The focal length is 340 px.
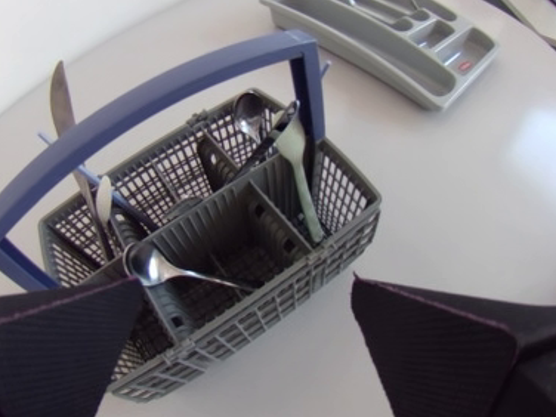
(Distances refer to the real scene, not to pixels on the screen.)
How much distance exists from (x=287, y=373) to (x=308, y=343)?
0.04m

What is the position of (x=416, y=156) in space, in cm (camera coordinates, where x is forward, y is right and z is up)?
(40.3, 17.9, 6.6)

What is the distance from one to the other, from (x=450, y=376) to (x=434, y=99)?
0.44 meters

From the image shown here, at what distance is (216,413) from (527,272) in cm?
37.8

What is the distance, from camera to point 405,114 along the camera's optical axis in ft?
1.43

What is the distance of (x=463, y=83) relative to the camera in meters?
0.42

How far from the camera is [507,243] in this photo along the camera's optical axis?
341mm

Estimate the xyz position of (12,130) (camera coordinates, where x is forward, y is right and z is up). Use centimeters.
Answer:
(48.3, -50.5, 14.8)

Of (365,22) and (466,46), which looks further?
(466,46)

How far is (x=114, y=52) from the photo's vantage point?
54.9 cm

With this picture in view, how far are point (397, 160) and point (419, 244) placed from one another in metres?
0.11

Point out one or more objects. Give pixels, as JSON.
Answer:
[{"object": "basket", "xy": [228, 327]}, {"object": "standing cutlery", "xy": [305, 194]}]

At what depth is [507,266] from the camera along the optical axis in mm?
326

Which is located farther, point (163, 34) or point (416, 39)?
point (163, 34)

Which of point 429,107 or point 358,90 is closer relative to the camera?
point 429,107

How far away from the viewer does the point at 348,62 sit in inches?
19.33

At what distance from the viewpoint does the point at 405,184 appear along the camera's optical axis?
38.3 centimetres

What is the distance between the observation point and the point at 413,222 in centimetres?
35.8
